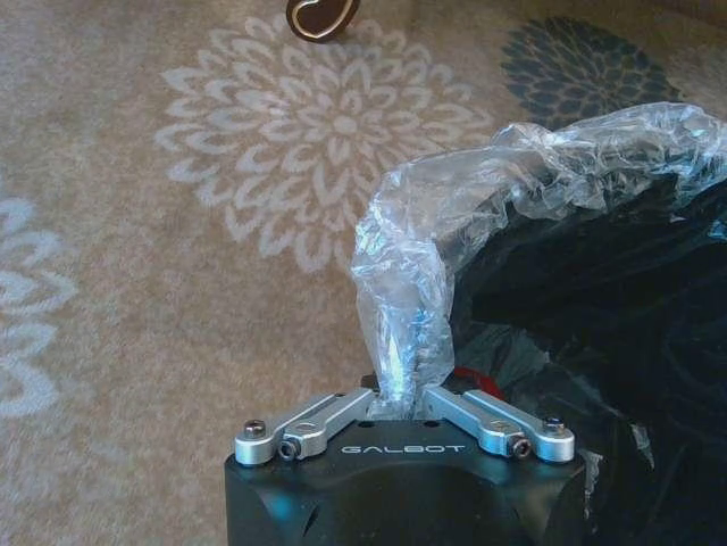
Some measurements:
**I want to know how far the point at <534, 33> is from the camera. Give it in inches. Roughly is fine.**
That's 31 inches.

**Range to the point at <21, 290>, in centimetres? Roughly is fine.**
That's 42 centimetres.

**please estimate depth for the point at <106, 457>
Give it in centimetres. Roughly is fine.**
Looks like 38 centimetres.

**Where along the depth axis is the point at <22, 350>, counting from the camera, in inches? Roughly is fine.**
16 inches, roughly.

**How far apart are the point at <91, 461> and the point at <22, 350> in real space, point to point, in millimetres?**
I'd say 119 millimetres.

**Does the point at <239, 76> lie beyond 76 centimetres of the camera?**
no

